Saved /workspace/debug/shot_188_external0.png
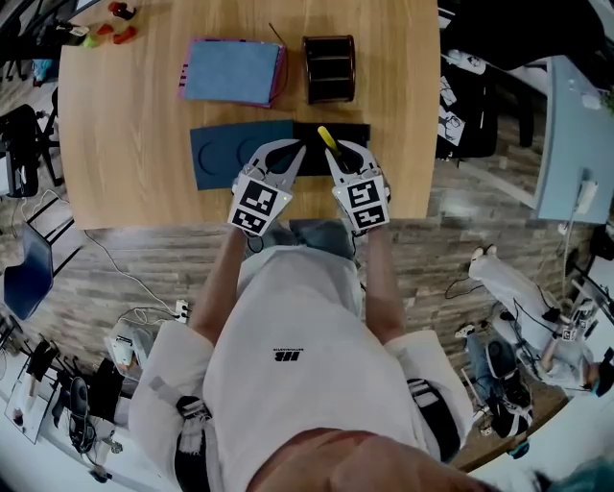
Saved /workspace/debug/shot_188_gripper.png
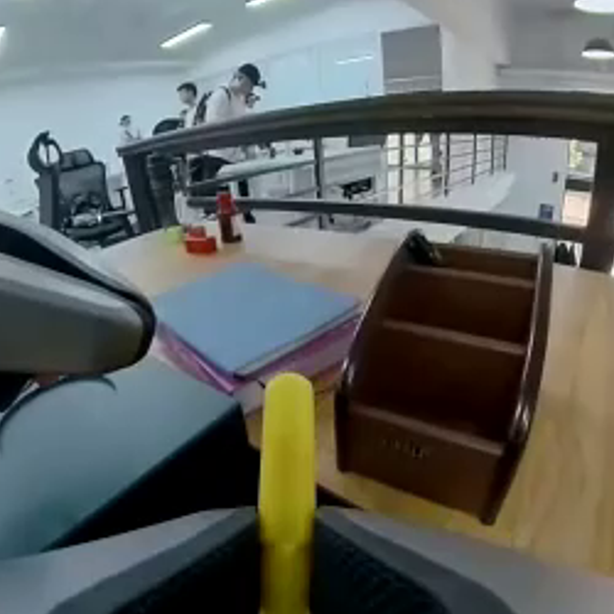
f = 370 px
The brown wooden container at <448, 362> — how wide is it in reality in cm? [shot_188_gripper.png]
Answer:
10.2 centimetres
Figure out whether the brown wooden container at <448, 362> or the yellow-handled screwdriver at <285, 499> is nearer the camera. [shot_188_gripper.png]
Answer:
the yellow-handled screwdriver
